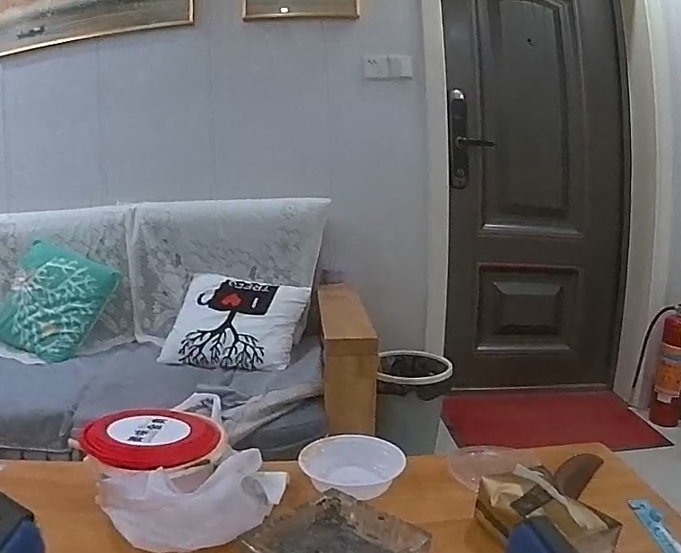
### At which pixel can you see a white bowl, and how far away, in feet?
(353, 465), 2.5 feet

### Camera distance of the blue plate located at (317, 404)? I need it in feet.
I can't tell, because I don't see any blue plate.

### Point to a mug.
There isn't a mug in this view.

